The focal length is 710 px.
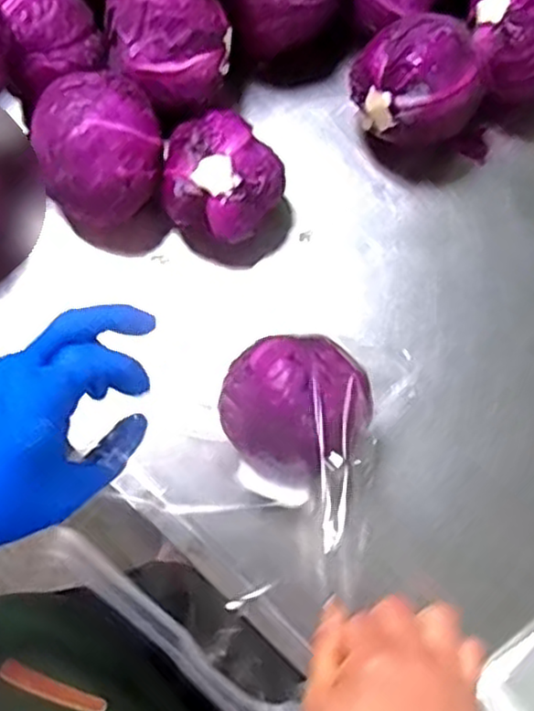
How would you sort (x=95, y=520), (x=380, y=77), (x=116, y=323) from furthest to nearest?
(x=380, y=77) → (x=95, y=520) → (x=116, y=323)

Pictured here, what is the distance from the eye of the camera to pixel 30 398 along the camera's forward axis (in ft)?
1.06

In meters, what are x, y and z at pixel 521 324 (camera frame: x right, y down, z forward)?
(0.229, -0.027, 0.633)

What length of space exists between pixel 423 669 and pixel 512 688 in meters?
0.25

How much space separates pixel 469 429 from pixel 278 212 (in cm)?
25.8

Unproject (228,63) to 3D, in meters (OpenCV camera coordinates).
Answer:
(-0.035, -0.262, 0.646)

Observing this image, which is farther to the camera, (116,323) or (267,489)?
(267,489)

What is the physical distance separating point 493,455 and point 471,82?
314 mm

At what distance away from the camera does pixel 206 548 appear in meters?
0.56

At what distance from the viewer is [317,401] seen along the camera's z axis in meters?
0.51

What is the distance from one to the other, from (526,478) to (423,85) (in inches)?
13.40

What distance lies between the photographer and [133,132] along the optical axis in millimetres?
573

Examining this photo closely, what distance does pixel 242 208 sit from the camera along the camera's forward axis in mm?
597

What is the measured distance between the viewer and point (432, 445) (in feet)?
2.00

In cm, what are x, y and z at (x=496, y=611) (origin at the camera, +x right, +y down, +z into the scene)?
(19.0, 21.3, 57.5)

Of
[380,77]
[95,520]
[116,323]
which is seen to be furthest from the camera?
[380,77]

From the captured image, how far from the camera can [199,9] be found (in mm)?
600

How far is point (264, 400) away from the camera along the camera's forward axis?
50.7 cm

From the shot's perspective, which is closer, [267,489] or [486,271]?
[267,489]

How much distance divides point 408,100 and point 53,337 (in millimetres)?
398

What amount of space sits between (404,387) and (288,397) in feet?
0.51

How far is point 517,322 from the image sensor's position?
24.94 inches

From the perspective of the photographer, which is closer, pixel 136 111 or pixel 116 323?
pixel 116 323
